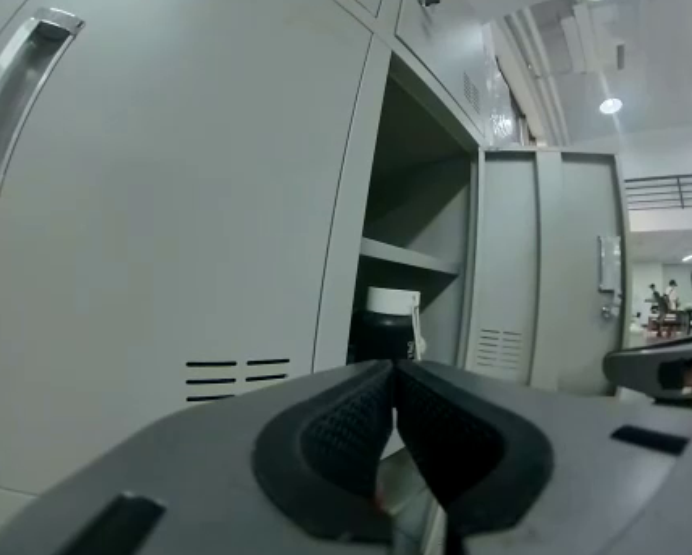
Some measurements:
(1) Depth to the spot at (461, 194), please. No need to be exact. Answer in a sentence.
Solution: The spot at (461, 194) is at a depth of 41 centimeters.
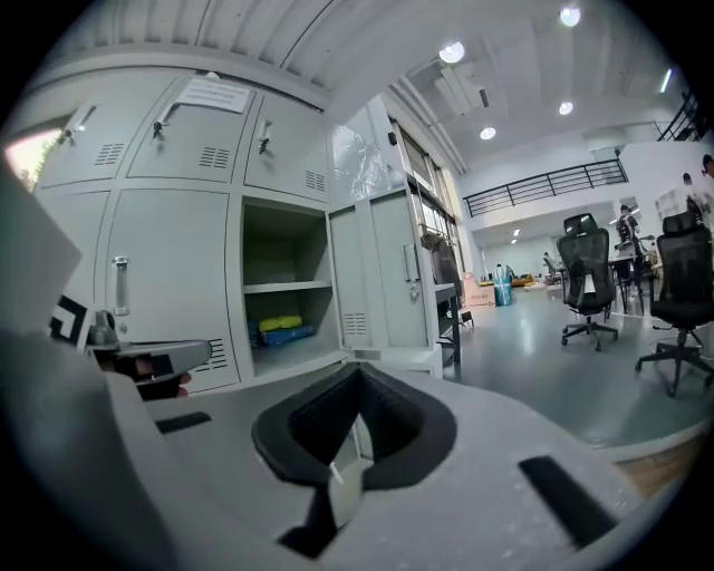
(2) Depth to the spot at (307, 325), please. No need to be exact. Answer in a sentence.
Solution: The spot at (307, 325) is at a depth of 72 centimeters.
